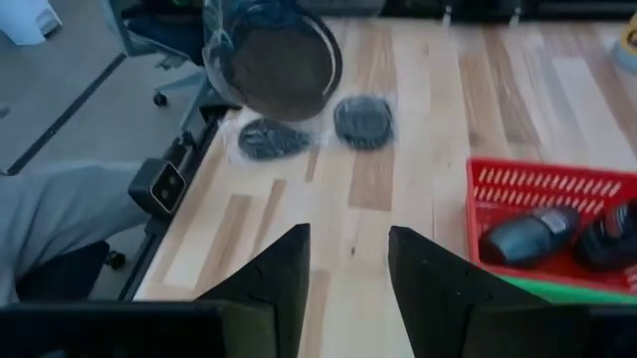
How far is the fingertip position from the dark bottle located at (x=533, y=235)?
236mm
The green basket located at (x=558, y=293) within 90mm of the fingers' ends?
No
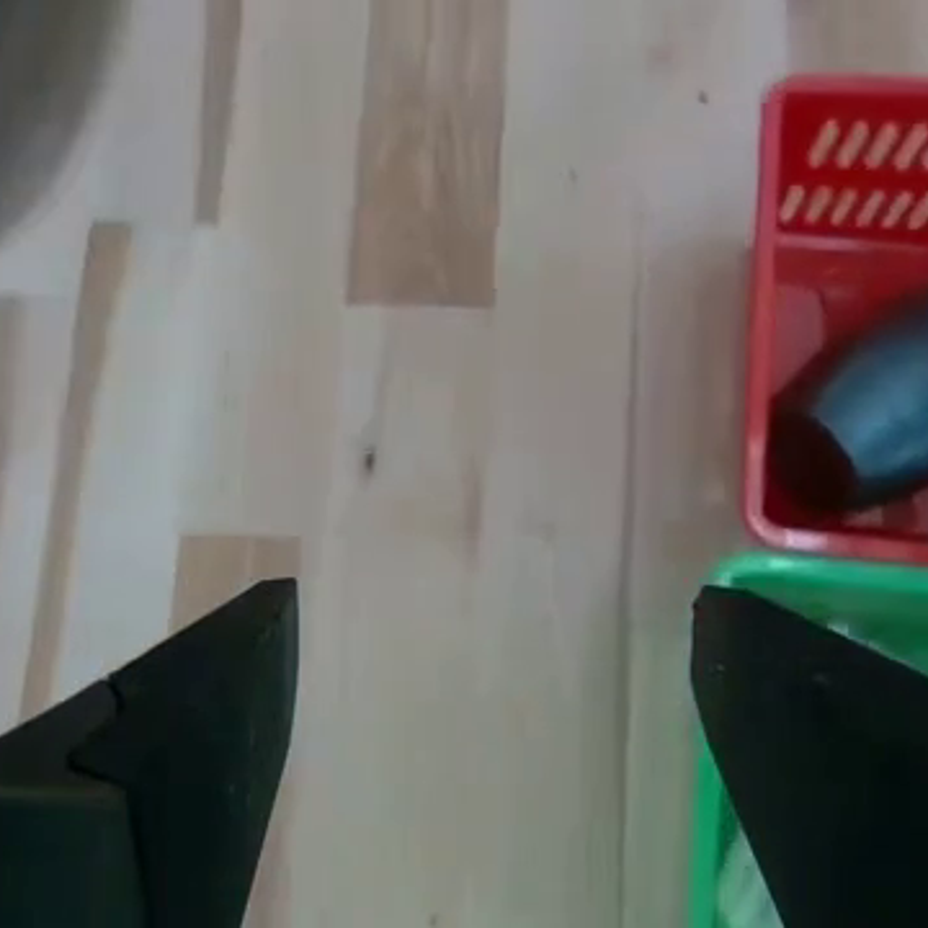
How far is the fingertip position from the red tray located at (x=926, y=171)?
187mm
The dark bottle located at (x=911, y=403) within 75mm of the fingers' ends?
No
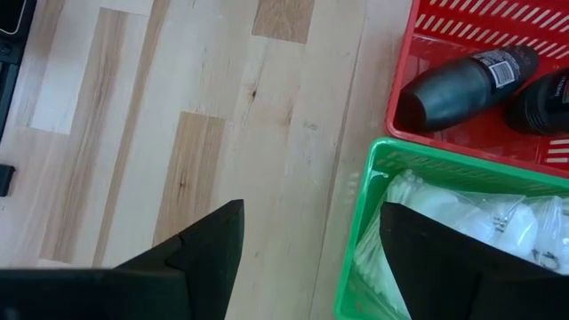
How far is the fingertip position from the red tray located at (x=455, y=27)?
201mm
The dark bottle located at (x=459, y=89) within 300mm of the fingers' ends?
Yes
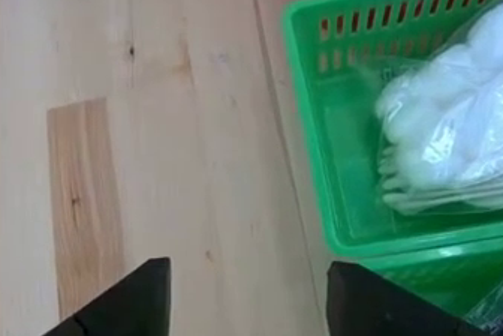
How far is the fingertip position from the green basket located at (x=392, y=17)?
169mm
